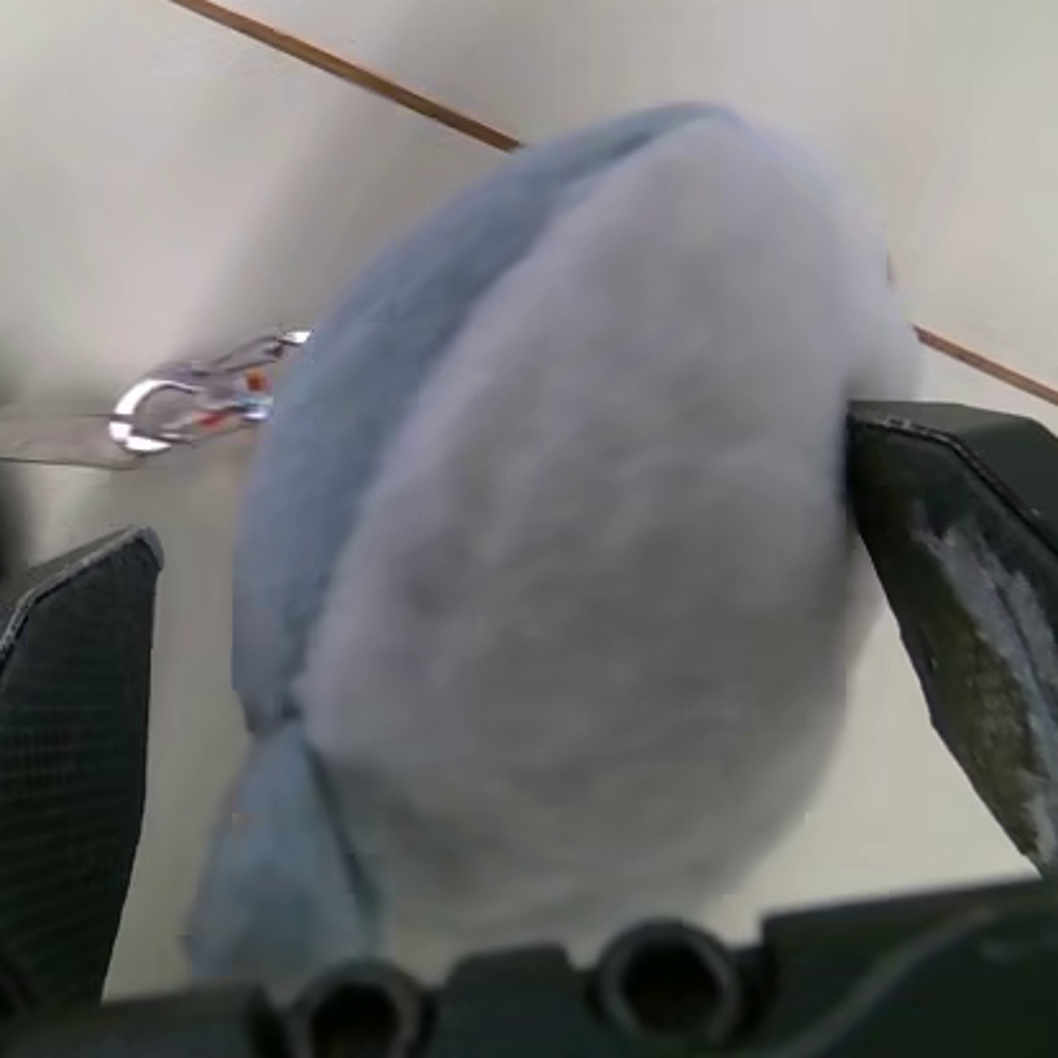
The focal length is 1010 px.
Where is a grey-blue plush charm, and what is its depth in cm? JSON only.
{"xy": [573, 601], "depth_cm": 8.1}
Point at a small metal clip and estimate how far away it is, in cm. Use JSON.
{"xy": [182, 392], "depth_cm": 14.7}
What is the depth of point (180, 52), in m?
0.166
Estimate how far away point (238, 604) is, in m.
0.087
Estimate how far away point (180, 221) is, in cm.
15.6
